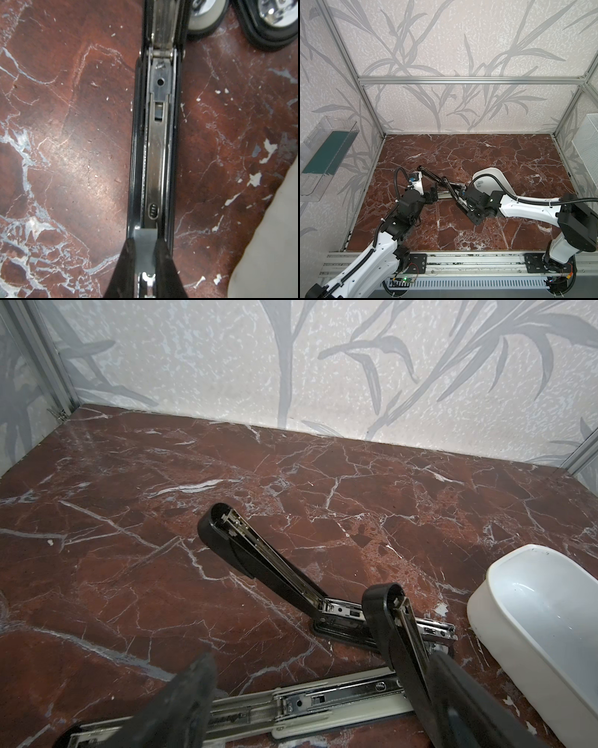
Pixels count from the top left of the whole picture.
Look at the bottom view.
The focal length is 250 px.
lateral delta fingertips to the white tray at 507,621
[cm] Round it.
19 centimeters to the right

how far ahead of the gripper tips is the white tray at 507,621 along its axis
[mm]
121 millimeters

